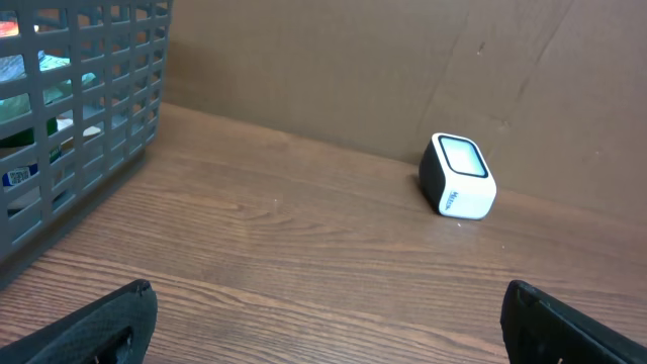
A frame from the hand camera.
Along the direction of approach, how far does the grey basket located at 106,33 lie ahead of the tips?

20.0 cm

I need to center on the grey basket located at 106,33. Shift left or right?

left

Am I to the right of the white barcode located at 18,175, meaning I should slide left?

yes

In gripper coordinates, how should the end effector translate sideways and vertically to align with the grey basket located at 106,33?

left 16.5 cm, up 6.5 cm

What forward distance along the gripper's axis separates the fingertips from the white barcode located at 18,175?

12.4 cm

